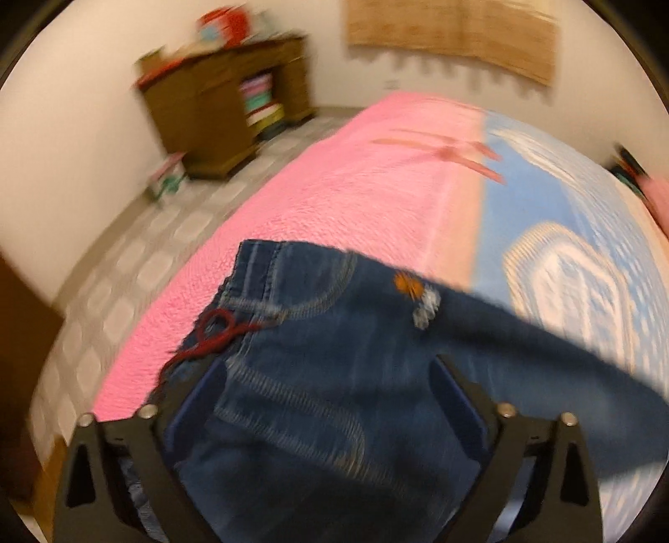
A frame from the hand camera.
Depth reading at the spot @ [167, 180]? Use a full sentence. From the viewpoint of this photo, the spot @ [167, 180] is 121.3cm away.
Of the surface at [155, 207] and the surface at [328, 242], which sits deeper in the scene? Use a full sentence. Between the surface at [155, 207] and the surface at [328, 242], the more distant from the lens is the surface at [155, 207].
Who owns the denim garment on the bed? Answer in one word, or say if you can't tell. Unknown
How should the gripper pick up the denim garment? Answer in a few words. Pinch a fold and lift slowly.
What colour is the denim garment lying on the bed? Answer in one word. Blue
